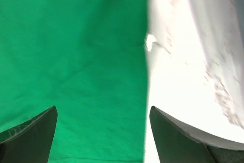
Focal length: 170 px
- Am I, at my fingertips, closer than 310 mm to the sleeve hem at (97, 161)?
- yep
